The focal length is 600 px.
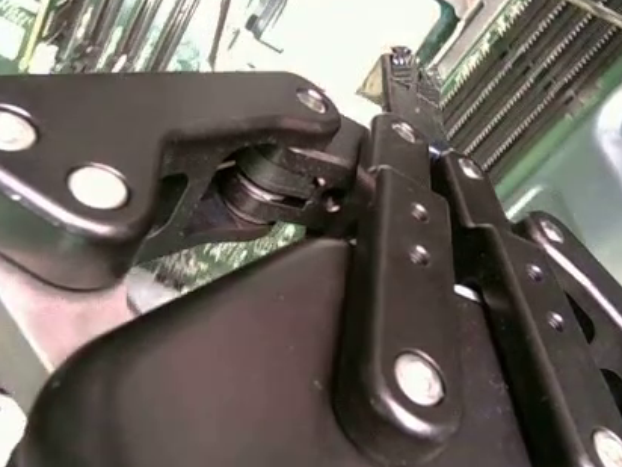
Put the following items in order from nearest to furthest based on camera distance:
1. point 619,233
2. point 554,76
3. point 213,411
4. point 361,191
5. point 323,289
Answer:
point 213,411 < point 323,289 < point 361,191 < point 619,233 < point 554,76

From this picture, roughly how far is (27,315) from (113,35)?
0.478 feet

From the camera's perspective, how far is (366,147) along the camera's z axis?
0.120 meters

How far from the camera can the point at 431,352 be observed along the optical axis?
7.3cm

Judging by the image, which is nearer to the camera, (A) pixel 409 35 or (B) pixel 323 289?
(B) pixel 323 289

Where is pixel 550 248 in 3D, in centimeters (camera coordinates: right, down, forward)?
(4.8, 0.3, 11.7)

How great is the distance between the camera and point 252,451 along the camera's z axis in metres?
0.061

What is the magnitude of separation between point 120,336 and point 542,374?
5.4 cm

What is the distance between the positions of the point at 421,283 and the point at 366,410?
0.078 feet

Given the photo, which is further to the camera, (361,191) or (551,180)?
(551,180)

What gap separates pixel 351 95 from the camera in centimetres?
20.1

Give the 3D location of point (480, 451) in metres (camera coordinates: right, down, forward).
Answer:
(0.021, 0.027, 0.074)

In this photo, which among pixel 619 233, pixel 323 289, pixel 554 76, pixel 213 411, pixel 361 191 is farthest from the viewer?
pixel 554 76

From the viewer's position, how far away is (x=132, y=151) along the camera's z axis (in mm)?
83

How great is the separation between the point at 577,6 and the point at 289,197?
12.9cm

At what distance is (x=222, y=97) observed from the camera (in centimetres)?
10.4

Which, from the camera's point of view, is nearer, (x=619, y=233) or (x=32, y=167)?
(x=32, y=167)

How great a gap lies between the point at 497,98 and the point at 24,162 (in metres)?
0.170

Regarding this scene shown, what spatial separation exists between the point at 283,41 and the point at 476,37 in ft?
0.207

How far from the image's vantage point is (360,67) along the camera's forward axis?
194 mm

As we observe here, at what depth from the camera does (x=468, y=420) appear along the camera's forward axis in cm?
7.6

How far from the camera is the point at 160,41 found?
0.645 ft

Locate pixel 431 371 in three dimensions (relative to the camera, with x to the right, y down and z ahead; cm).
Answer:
(1.4, 1.6, 7.1)
